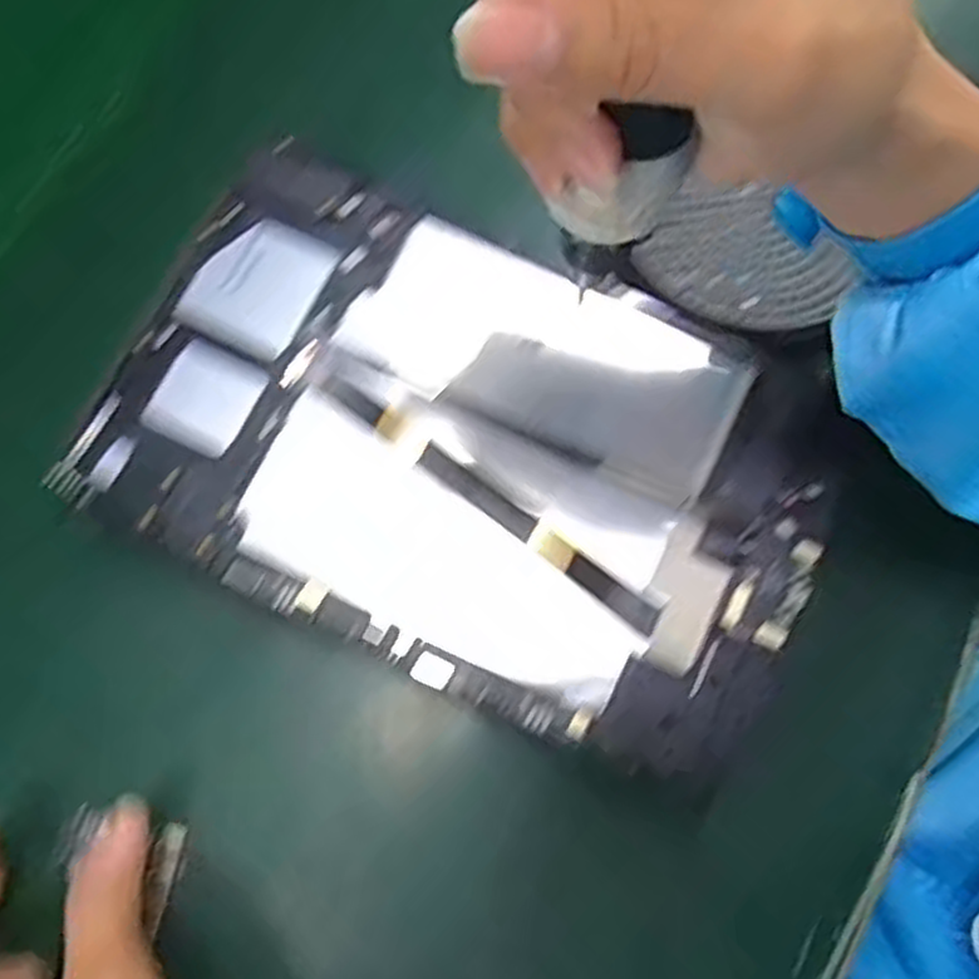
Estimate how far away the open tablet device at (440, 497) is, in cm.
30.8
